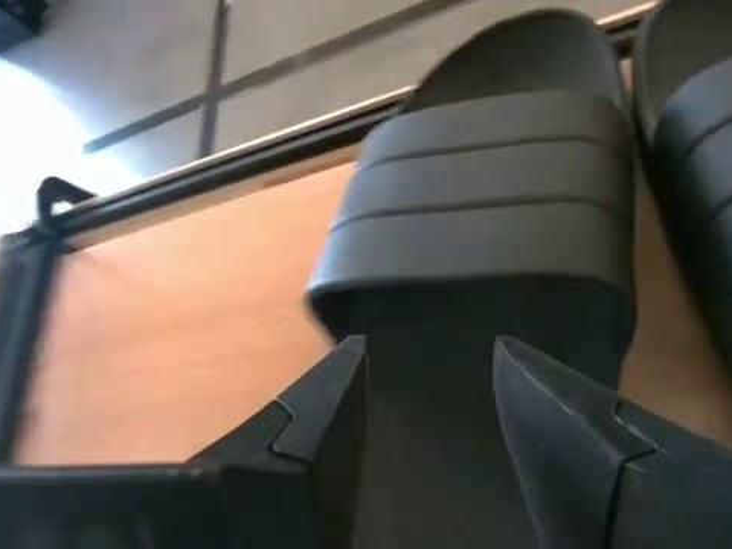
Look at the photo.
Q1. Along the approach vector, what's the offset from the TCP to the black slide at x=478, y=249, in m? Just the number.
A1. 0.023

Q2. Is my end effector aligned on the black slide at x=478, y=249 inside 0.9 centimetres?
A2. no

